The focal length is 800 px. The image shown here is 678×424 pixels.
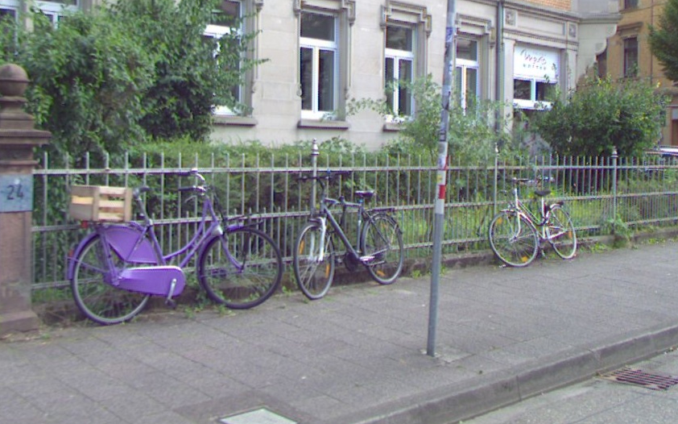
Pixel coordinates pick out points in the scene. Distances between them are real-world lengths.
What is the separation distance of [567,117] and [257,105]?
6952mm

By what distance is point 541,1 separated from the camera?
2071cm

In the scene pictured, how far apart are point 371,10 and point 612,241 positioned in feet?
24.1

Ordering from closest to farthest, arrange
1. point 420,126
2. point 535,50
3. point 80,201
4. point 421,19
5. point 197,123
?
point 80,201, point 420,126, point 197,123, point 421,19, point 535,50

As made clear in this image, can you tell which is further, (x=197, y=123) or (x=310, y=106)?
(x=310, y=106)

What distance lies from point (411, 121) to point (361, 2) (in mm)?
7369

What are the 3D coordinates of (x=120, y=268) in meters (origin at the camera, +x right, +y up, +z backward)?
(-1.66, -0.41, -5.98)

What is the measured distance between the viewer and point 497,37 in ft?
64.6

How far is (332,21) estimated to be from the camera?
655 inches

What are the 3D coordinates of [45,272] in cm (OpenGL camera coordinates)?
(-224, -44, -598)

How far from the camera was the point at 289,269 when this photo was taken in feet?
24.7

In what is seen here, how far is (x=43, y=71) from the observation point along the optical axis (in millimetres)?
6310

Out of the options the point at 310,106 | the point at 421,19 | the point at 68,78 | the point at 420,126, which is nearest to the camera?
the point at 68,78

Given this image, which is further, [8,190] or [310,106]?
[310,106]

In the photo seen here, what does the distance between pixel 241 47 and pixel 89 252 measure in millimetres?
9152

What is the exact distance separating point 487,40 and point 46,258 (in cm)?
1511

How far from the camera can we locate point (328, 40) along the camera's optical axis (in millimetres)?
16203

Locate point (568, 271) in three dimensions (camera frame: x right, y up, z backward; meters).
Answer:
(2.55, -0.63, -9.26)

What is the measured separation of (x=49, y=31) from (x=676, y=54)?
21.7 metres

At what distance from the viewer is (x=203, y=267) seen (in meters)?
6.68

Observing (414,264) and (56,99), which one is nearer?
(56,99)

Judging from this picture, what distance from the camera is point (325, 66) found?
57.2 feet

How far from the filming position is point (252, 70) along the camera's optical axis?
14.7 meters
